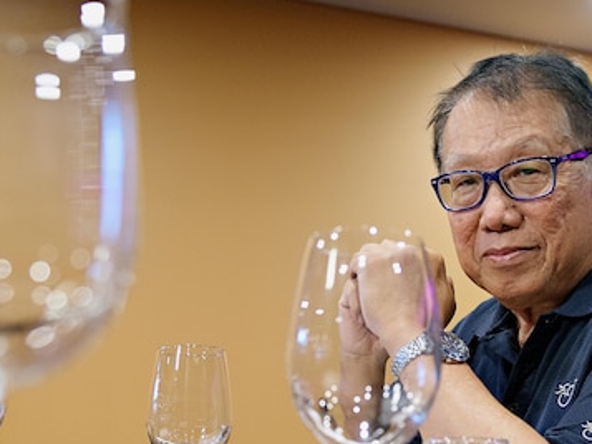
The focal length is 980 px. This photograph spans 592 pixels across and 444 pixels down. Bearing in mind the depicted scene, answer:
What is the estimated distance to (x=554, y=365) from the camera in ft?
4.74

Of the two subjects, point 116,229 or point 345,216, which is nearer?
point 116,229

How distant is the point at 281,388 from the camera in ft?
12.9

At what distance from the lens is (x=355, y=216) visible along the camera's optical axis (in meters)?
4.10

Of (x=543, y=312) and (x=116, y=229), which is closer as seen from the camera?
(x=116, y=229)

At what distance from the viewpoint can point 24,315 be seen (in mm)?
392

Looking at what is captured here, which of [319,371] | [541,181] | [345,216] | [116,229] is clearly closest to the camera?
[116,229]

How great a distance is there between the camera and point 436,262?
1351 millimetres

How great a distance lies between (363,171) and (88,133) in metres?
3.87

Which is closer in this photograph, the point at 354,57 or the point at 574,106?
the point at 574,106

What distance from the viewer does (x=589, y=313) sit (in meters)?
1.42

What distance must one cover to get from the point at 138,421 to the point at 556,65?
8.38ft

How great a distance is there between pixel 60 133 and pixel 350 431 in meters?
0.32

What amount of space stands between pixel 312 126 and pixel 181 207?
0.69 m

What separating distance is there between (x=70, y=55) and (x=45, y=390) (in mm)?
3302

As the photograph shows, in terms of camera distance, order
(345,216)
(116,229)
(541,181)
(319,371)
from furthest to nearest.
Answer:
(345,216)
(541,181)
(319,371)
(116,229)

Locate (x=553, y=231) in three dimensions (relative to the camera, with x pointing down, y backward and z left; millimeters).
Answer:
(14, -1496, -395)

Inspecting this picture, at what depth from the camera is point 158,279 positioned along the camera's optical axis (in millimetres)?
3837

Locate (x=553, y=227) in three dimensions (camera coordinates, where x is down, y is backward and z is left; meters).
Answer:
(0.01, -1.50, -0.40)

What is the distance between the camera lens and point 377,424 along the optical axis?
0.64 metres

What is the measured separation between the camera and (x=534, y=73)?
5.04 ft

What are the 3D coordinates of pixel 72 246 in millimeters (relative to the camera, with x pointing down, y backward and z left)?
(10, -388, 88)

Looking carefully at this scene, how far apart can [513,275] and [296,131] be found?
272 cm
